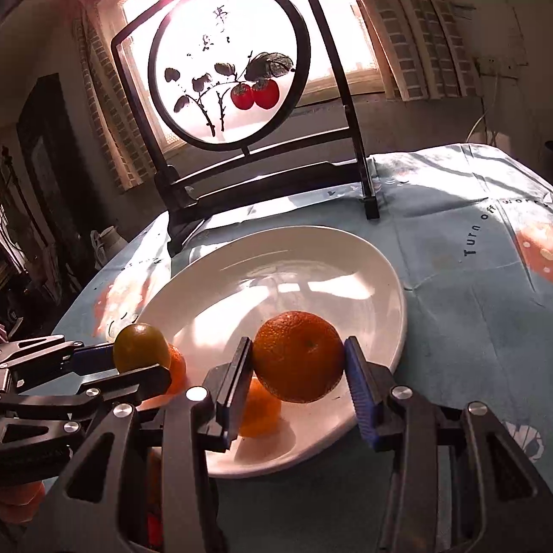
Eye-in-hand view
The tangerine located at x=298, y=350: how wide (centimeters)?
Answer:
4.0 cm
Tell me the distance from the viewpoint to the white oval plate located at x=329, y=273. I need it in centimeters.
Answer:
25.2 cm
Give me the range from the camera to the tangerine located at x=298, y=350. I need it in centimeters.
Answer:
10.6 cm
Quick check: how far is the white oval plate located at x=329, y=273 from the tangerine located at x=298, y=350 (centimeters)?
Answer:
15.3 cm
